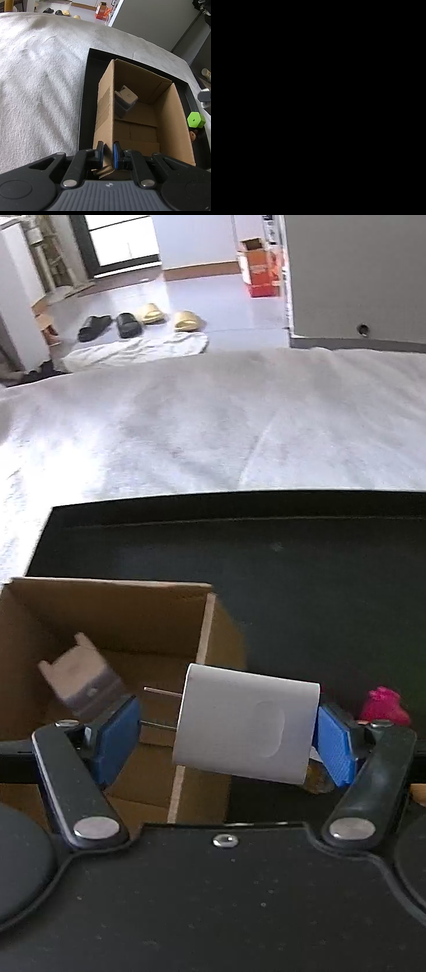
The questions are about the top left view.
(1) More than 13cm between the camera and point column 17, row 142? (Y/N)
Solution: Y
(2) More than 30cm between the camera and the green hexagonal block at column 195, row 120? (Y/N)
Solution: Y
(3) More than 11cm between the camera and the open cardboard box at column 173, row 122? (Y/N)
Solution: Y
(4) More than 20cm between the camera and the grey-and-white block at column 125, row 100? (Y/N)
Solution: Y
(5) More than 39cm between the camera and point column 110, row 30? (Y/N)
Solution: Y
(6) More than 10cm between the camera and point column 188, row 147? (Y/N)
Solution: Y
